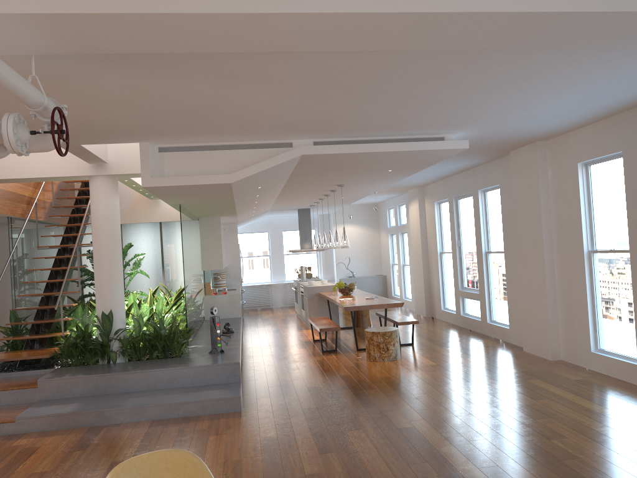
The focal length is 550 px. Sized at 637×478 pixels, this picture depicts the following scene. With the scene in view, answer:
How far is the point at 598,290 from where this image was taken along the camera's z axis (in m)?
6.13

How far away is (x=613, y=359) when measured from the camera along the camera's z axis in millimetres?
5820

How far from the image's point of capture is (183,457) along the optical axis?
2330mm

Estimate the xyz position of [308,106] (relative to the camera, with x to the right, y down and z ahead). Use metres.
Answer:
(-0.08, -1.08, 4.47)

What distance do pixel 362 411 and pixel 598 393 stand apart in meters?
2.27

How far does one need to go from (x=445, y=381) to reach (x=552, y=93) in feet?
10.6

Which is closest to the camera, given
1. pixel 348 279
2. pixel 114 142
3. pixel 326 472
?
pixel 326 472

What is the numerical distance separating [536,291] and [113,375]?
5152 millimetres

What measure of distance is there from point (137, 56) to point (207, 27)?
0.75 metres

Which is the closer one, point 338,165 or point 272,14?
point 272,14

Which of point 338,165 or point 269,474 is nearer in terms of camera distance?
point 269,474

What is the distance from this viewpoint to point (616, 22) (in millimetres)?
2870

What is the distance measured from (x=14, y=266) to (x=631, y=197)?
7821 millimetres

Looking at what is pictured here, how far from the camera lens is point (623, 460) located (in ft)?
12.2

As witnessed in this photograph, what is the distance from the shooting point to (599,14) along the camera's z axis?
2750 mm

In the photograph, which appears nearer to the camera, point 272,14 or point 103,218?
point 272,14

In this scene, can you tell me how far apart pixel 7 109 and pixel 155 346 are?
11.0 ft

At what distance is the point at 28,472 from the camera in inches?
164

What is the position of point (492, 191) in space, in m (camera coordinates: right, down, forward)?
(2.72, -0.75, 8.64)

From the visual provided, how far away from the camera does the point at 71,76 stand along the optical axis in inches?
134

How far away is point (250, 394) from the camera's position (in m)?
6.07

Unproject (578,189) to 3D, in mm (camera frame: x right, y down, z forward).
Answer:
(2943, -559, 6236)

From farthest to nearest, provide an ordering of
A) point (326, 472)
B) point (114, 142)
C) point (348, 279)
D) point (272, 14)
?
point (348, 279)
point (114, 142)
point (326, 472)
point (272, 14)
